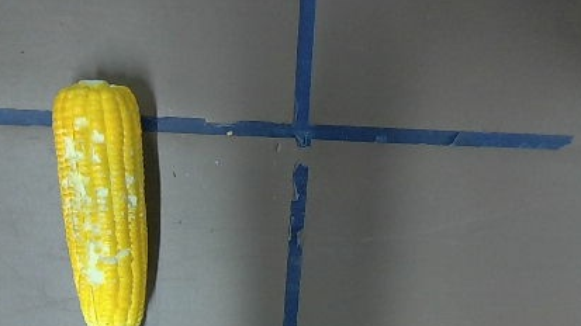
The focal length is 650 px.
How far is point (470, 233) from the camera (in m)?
0.455
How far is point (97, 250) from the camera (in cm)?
39.1
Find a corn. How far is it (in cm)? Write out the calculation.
Location: (96, 127)
Edges: (65, 226), (145, 219)
Size in pixels = √((145 − 65)² + (226 − 219)²) = 80 px
Real size ≈ 4.7 cm
Depth = focal length × real size ÷ size in pixels = 650 × 4.7 ÷ 80 = 38.2 cm
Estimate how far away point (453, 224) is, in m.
0.452
